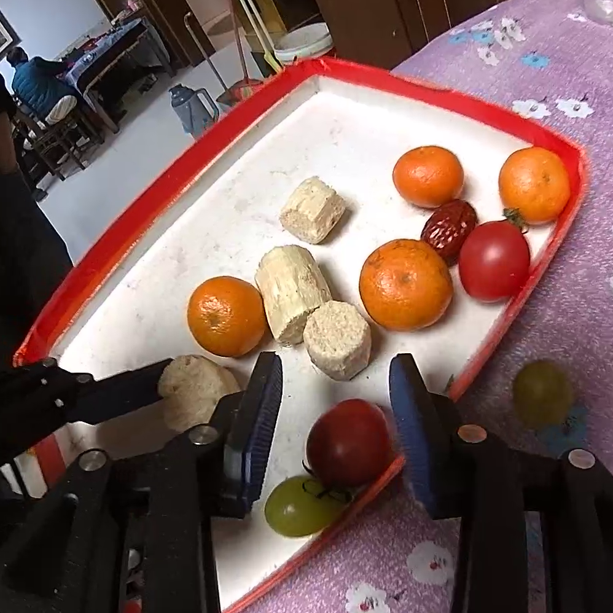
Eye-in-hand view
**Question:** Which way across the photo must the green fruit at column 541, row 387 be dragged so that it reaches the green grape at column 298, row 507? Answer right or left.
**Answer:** Left.

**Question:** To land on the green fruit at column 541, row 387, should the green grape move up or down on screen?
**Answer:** Up.

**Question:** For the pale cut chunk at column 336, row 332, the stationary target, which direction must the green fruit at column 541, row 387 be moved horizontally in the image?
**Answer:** Left.

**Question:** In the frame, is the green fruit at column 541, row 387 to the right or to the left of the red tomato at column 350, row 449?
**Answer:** Right.

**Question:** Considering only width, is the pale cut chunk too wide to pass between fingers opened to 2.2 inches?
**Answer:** No.

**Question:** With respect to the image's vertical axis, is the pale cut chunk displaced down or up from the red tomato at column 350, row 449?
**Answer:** Up.

